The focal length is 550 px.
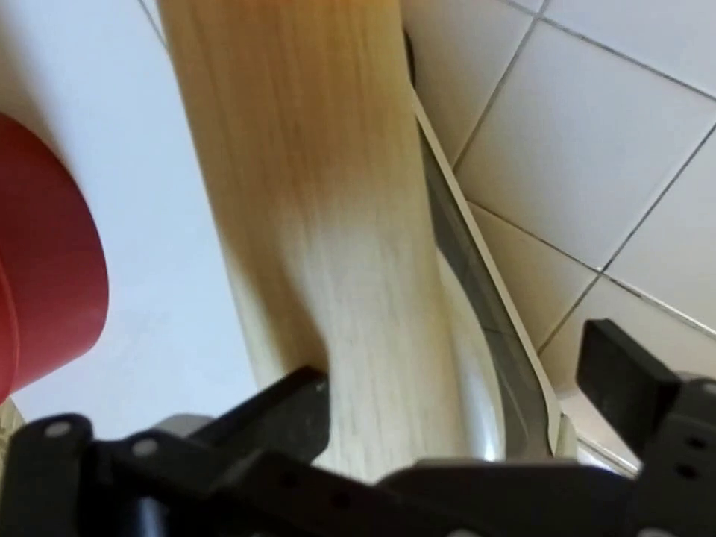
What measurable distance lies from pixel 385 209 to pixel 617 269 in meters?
0.27

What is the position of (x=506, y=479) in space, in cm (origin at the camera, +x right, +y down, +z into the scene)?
(2.5, 3.6, 9.3)

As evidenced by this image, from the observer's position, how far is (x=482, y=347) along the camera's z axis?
18.5 cm

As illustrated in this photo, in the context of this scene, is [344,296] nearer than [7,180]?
Yes

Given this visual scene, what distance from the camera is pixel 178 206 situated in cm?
19.8

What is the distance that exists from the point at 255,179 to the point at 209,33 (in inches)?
1.24

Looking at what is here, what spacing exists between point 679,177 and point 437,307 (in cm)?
24.8

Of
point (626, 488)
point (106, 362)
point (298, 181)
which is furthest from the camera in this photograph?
point (106, 362)

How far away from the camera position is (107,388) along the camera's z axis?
25.1 centimetres

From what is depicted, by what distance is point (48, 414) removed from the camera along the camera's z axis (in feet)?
0.91

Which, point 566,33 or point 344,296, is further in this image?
point 566,33

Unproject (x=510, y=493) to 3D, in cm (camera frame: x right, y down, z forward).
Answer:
(2.5, 3.7, 9.0)

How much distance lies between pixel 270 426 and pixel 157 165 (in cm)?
12.1

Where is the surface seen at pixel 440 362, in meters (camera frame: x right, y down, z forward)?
(0.021, 0.024, 0.138)

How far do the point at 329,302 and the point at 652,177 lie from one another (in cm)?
26.4

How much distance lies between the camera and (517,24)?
1.048 feet

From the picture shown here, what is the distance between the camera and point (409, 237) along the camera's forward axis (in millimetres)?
127

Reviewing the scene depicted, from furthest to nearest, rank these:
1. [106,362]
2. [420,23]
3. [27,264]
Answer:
[420,23] → [106,362] → [27,264]

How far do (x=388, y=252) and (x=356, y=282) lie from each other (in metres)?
0.01

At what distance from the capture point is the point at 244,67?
11.4cm

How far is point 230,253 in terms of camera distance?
0.14m

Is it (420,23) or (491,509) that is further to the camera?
(420,23)

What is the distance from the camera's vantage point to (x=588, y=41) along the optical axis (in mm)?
309
